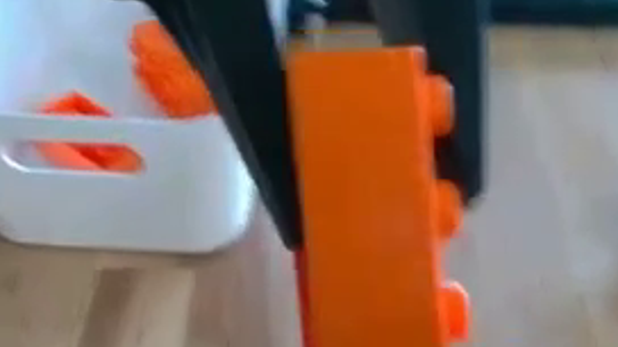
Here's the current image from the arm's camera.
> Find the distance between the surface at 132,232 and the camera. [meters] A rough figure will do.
Approximately 0.34 meters.
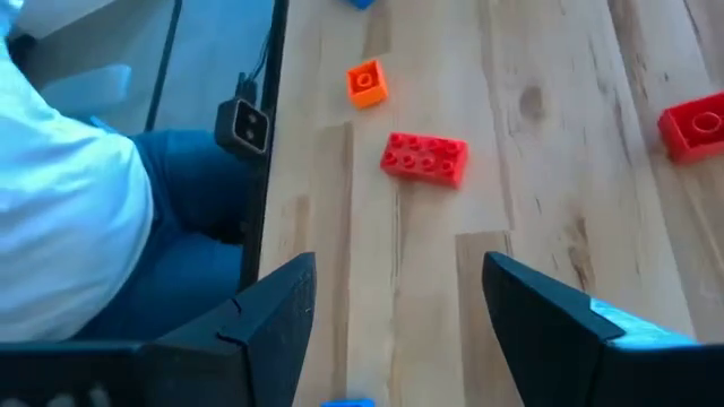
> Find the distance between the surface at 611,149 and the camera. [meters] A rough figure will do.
Approximately 0.25 meters.
